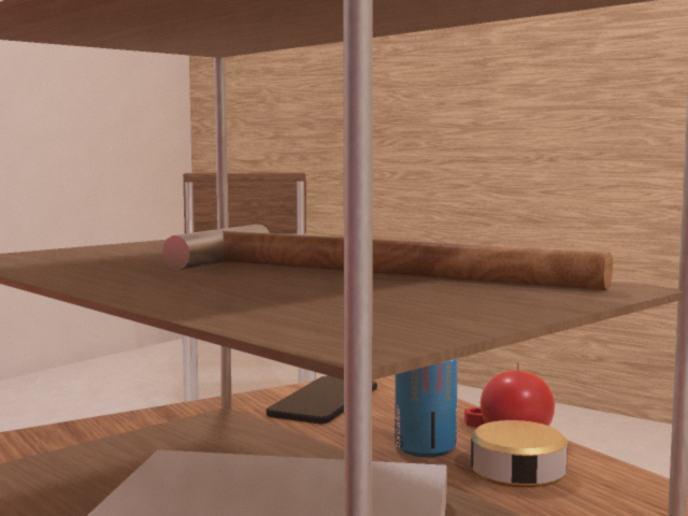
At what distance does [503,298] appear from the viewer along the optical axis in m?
0.540

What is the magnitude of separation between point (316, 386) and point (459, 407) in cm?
17.4

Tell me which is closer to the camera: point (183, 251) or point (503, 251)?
point (503, 251)

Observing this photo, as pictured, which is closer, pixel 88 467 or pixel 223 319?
pixel 223 319

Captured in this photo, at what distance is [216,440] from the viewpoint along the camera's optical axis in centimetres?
85.7

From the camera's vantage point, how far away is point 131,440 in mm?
857

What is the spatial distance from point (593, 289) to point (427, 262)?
0.114 meters

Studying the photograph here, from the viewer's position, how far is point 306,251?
0.661 m

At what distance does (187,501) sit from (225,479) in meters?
0.047

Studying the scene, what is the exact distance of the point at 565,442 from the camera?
2.520 feet

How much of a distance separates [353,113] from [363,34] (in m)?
0.031

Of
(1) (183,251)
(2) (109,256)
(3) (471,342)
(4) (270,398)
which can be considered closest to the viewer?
(3) (471,342)

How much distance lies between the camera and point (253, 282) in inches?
23.91

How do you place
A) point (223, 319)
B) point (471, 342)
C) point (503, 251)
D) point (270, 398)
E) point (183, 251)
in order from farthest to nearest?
point (270, 398), point (183, 251), point (503, 251), point (223, 319), point (471, 342)

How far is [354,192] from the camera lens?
348 millimetres

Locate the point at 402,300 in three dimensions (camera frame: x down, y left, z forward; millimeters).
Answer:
(26, -36, 533)

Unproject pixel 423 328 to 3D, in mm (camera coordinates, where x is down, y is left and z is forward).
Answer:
(36, -41, 451)

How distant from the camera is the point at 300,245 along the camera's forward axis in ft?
2.179

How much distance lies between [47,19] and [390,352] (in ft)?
1.334

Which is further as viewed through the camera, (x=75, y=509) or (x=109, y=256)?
(x=109, y=256)

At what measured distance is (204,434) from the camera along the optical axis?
0.873 metres

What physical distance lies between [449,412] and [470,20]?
363 millimetres

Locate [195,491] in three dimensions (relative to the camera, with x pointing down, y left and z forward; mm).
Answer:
(175, 111, 651)
